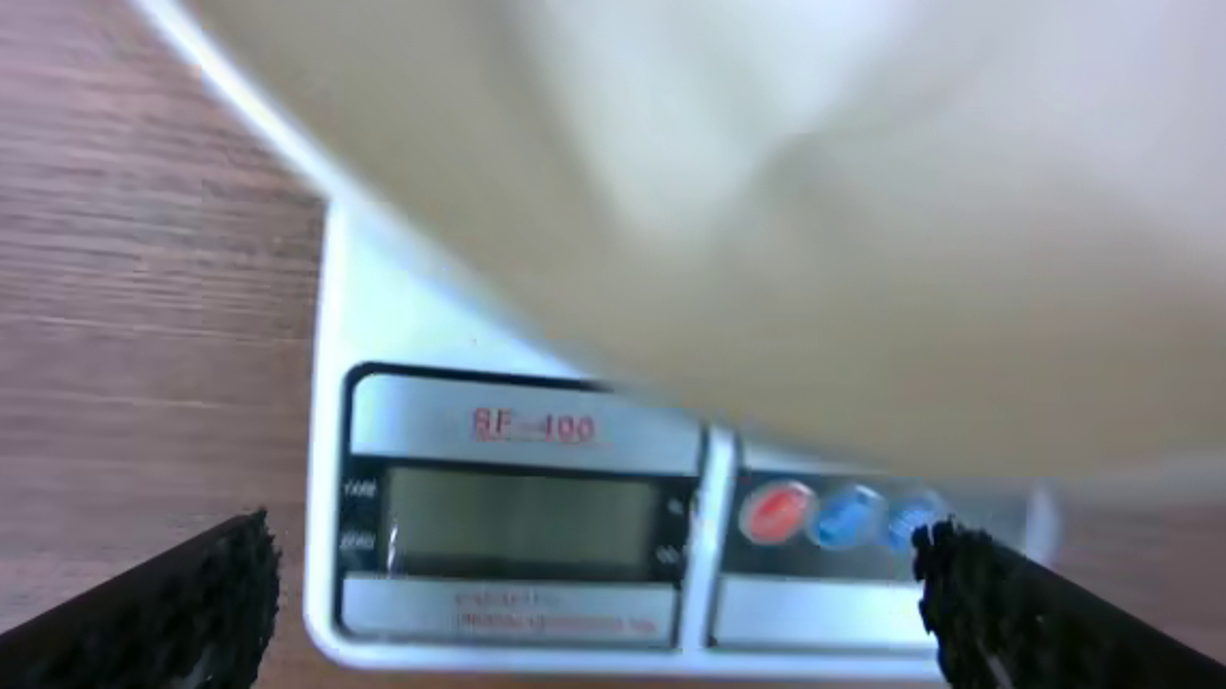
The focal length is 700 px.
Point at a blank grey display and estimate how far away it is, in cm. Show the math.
Position in the image: (458, 514)
Edge pixels: (388, 512), (652, 522)
Span in pixels = √((652 − 388)² + (522 − 512)²) = 264 px
Actual span ≈ 5.0 cm
Depth = focal length × actual span ÷ span in pixels = 700 × 5.0 ÷ 264 = 13.3 cm
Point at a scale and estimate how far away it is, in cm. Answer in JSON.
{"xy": [563, 531], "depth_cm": 13.3}
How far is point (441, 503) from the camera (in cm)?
12.9
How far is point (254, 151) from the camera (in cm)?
13.8
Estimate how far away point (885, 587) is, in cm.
14.5
